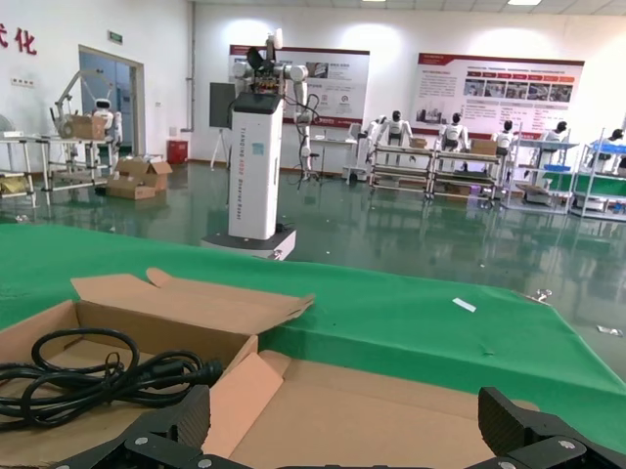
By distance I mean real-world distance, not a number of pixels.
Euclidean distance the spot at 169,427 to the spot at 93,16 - 6.6 metres
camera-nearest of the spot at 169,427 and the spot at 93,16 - The spot at 169,427
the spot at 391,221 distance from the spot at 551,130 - 3.4 metres
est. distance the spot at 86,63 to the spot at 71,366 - 6.2 metres
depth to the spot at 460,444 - 0.4 metres
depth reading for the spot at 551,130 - 5.8 metres
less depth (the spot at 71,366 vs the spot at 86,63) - The spot at 71,366
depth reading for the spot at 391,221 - 4.5 metres
